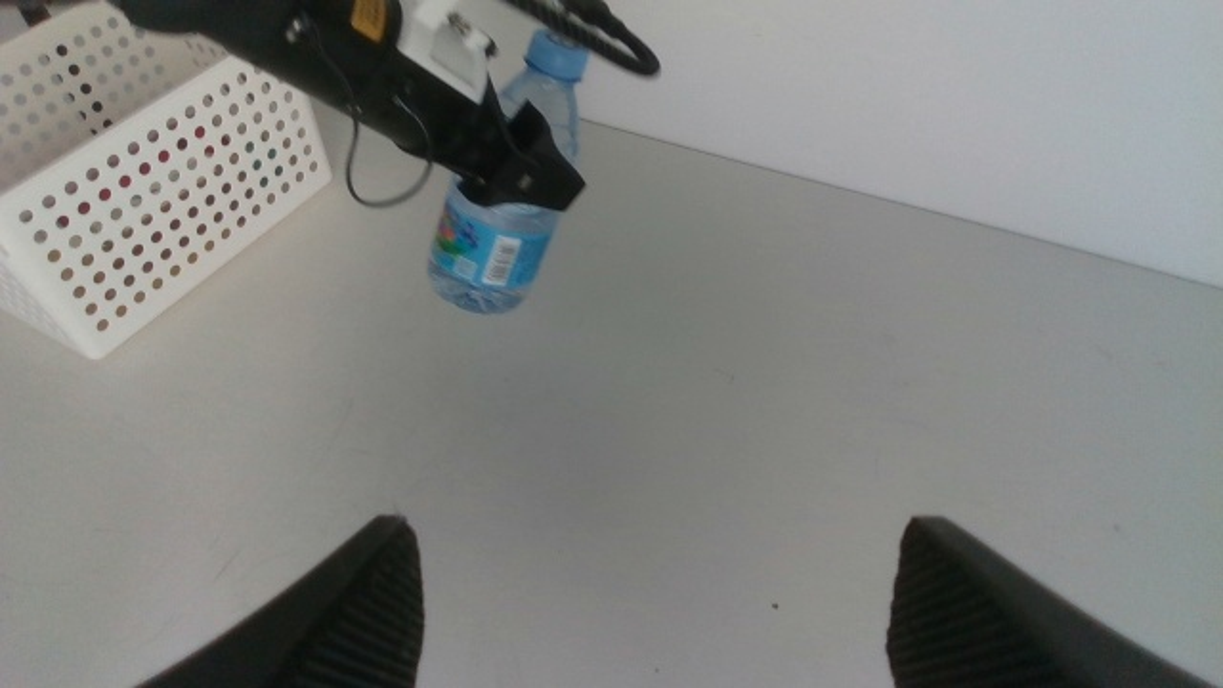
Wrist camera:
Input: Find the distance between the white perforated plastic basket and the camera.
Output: 557 millimeters
